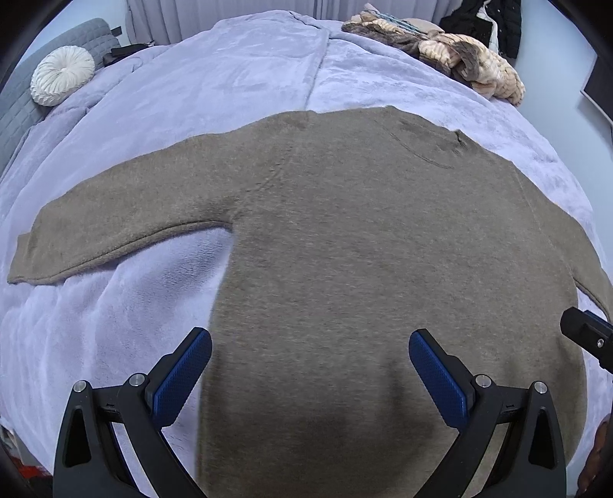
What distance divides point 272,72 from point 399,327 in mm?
435

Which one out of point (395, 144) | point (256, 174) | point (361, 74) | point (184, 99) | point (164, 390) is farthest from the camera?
point (361, 74)

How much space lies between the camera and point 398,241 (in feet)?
0.59

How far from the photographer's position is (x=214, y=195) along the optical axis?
0.572 ft

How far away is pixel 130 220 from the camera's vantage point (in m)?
0.16

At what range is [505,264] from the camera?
175mm

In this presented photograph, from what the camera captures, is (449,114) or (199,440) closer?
(199,440)

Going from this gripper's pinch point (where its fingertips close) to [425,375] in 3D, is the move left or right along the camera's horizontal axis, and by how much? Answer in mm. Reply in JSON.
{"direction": "right", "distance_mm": 52}

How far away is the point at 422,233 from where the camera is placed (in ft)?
0.60

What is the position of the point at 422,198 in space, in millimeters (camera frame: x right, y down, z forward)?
(108, -60, 201)

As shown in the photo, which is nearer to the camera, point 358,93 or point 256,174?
point 256,174

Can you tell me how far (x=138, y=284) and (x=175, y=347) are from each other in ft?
0.19

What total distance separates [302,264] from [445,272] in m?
0.12

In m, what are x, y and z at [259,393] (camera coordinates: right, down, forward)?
(-0.029, 0.078, 0.123)

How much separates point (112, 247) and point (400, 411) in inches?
9.91

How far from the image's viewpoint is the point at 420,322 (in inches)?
5.85

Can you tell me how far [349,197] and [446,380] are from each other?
0.16m

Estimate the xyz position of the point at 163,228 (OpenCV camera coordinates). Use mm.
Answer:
(-115, -26, 161)

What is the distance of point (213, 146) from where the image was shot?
212 millimetres

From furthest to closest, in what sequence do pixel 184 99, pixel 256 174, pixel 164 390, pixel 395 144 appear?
pixel 184 99 > pixel 395 144 > pixel 256 174 > pixel 164 390

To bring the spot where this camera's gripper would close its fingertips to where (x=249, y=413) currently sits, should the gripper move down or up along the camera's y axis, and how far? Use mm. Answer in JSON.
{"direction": "down", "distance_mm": 56}

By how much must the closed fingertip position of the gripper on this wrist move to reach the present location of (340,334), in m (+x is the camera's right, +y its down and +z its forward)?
(0.020, 0.011, 0.013)

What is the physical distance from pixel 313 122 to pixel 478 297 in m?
0.24

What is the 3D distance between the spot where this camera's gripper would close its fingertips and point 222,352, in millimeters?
57

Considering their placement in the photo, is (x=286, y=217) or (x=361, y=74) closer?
(x=286, y=217)

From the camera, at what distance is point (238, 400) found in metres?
0.12

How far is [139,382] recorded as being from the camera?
60mm
